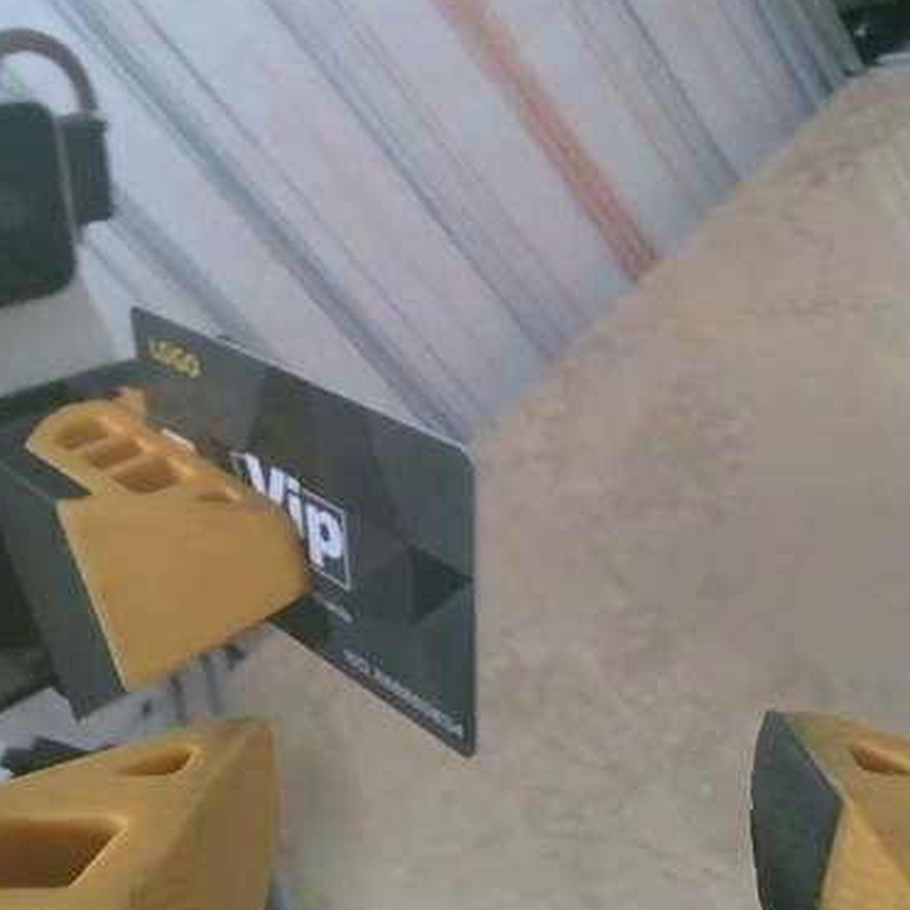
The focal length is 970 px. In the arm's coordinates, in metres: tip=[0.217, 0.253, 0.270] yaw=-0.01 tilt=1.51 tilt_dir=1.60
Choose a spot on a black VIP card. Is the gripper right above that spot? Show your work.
Black VIP card: at (351, 567)
Going straight down, the gripper lands: below the picture
Offset right in the picture ≈ -0.035 m
Offset up in the picture ≈ 0.056 m
Picture right, in the arm's axes = (cos(yaw), sin(yaw)) = (cos(-0.01), sin(-0.01)) = (1.000, -0.010)
Picture up, in the arm's axes = (-sin(yaw), cos(yaw)) = (0.010, 1.000)
Move = offset right × picture right + offset up × picture up = -0.035 × (1.000, -0.010) + 0.056 × (0.010, 1.000) = (-0.034, 0.056) m
Target = tip + move = (0.217, 0.253) + (-0.034, 0.056) = (0.183, 0.309) m
Length of the move = √((-0.034)² + 0.056²) = 0.066 m
Lined up (within 0.02 m)? 0.066 ≥ 0.02, so no
